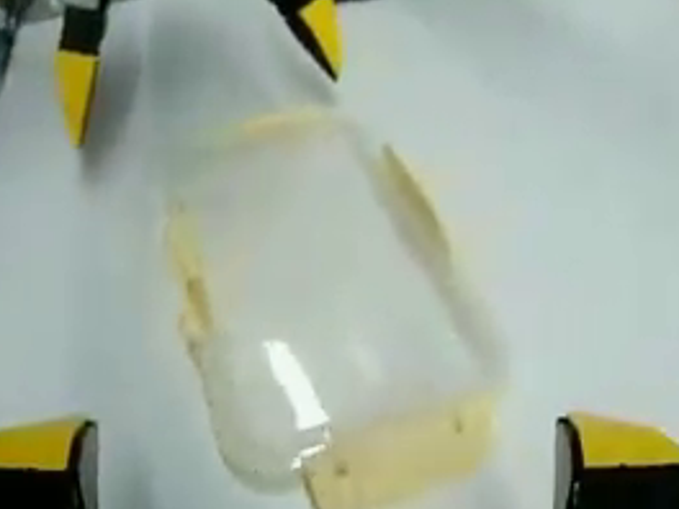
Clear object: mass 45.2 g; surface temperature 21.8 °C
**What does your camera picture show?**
It shows a transparent object with pale yellow patches around its edges on a white surface, with black and yellow tips at the edges of the view.

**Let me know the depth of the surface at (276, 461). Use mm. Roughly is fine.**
180 millimetres

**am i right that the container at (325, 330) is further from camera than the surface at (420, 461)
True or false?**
True

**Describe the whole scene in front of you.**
A clear, rounded object that looks like a plastic or glass container lies on a plain white surface, with pale yellow tape-like patches around its edges. Black and yellow gripper tips show at the lower left and lower right, and two more black and yellow pointed tips reach in from the top. The image is rather blurry, with a bright glare on the clear object.

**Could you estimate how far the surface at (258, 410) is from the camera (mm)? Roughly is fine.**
192 millimetres

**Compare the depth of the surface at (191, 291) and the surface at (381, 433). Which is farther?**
The surface at (191, 291)

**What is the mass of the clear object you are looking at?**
The clear object has a mass of 45.2 g.

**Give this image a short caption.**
Clear object with yellowish edges on white surface

